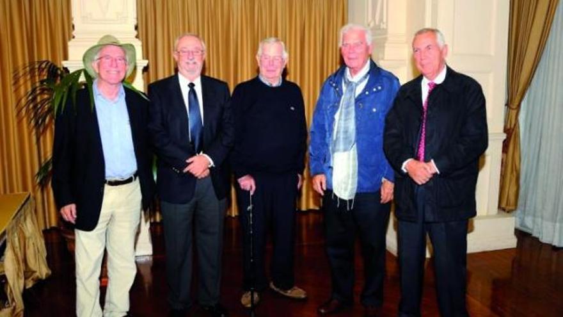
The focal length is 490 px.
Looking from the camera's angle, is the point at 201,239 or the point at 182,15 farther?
the point at 182,15

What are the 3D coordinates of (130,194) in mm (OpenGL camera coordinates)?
(-777, -185, -2549)

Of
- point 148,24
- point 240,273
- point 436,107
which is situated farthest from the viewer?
point 148,24

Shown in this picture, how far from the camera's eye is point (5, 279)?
2.92 meters

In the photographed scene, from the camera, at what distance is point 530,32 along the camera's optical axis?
13.3 ft

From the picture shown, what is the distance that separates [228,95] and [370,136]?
807 millimetres

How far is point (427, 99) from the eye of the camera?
2420mm

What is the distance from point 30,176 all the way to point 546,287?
14.3 ft

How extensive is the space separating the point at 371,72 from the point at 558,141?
244 cm

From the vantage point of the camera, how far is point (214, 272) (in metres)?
2.78

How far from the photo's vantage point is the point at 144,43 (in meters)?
4.64

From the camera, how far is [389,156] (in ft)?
8.27

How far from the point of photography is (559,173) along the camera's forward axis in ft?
13.7

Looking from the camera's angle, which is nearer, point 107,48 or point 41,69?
point 107,48

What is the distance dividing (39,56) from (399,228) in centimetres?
362

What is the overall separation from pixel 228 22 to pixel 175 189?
2.68 metres

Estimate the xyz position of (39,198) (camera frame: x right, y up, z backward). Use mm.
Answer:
(-2259, -371, -4625)

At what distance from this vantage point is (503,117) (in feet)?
13.4

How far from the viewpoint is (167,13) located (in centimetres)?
465

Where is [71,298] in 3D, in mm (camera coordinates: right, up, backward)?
(-1352, -897, -3182)

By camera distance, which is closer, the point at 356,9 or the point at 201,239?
the point at 201,239

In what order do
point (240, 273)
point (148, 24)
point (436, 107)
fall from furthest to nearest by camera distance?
point (148, 24) > point (240, 273) > point (436, 107)

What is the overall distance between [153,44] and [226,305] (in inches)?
106
